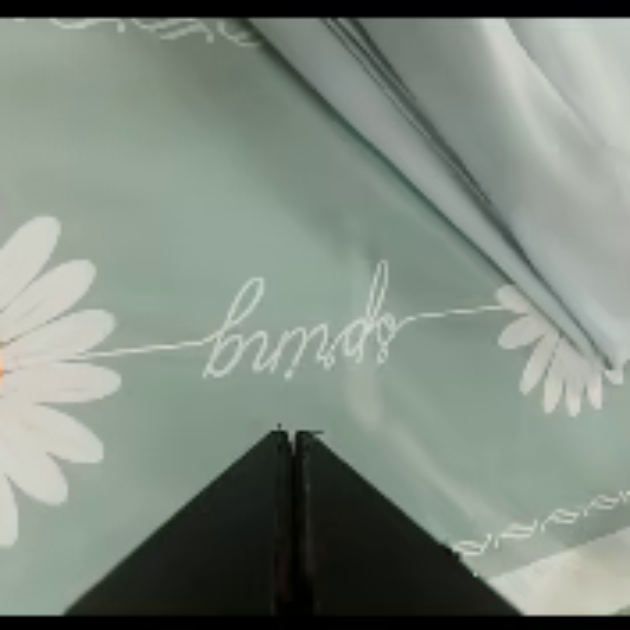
Measured from the camera, the surface at (535, 261) is 43.1 cm away.
The scene depth at the surface at (628, 197) is 47.7 cm.
The straight-line distance between the surface at (318, 133) and the surface at (290, 379) is 10.1 cm.
Between the surface at (613, 186) and the surface at (304, 211), the greater distance from the camera belongs to the surface at (613, 186).
Looking through the camera, the surface at (396, 485) is about 38.0 cm away.
The camera sees the surface at (290, 379) at a depth of 34.6 cm.
